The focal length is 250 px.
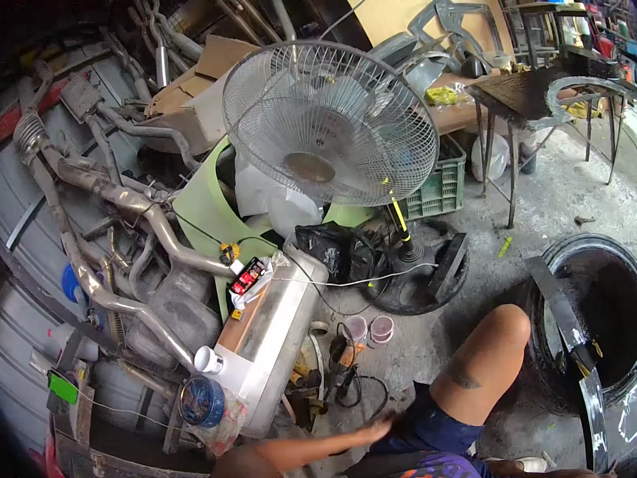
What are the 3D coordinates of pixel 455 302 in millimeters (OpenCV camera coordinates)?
(520, 245, 810)

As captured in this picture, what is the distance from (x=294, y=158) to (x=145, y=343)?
133.1 centimetres

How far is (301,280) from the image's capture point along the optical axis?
91.7 cm

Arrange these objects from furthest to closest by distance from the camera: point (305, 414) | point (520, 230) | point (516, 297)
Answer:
1. point (520, 230)
2. point (305, 414)
3. point (516, 297)

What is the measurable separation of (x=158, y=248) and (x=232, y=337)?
1.10 meters

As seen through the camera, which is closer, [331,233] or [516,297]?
[516,297]

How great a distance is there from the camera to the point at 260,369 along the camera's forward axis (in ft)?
2.33

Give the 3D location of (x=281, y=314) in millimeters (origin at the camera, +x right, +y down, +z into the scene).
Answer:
(-135, 271, 842)

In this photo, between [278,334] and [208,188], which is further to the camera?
[208,188]

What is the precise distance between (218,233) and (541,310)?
1.16m

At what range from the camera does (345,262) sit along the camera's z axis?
3.457 ft

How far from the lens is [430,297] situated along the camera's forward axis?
33.32 inches

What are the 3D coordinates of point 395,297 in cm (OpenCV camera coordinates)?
(30.7, 23.8, 93.7)

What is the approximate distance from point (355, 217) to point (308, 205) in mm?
281

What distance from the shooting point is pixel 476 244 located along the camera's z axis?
0.91 metres

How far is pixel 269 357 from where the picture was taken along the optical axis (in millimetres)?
749

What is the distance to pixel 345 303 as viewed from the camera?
1067mm

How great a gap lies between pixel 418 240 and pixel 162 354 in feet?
4.82

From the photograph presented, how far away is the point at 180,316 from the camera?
3.170 ft

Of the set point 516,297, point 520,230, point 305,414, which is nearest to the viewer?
point 516,297

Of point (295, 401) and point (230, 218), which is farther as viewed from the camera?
point (230, 218)

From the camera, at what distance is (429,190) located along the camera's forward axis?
3.346 ft

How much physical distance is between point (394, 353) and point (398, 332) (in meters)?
0.09
